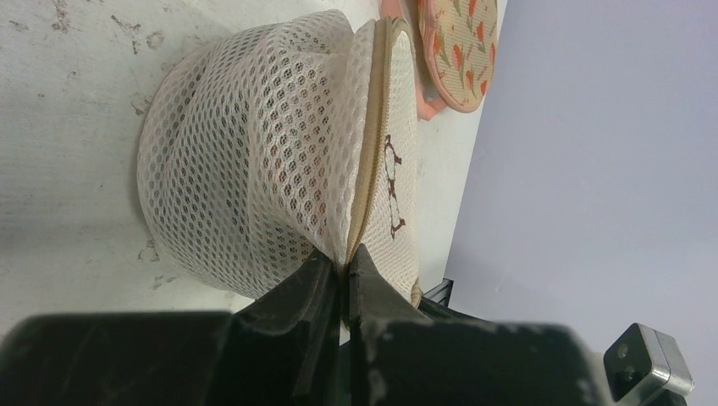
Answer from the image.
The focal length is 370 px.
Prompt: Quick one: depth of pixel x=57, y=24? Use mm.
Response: Approximately 146 millimetres

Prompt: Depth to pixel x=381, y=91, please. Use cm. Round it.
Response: Approximately 12 centimetres

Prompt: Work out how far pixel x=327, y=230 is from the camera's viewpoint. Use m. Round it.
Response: Approximately 0.12 metres

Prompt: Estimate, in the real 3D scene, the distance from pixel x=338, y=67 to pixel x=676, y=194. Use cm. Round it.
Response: Approximately 72 centimetres

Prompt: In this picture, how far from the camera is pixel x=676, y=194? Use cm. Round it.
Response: Approximately 61 centimetres

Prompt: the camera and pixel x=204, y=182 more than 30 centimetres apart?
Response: Nope

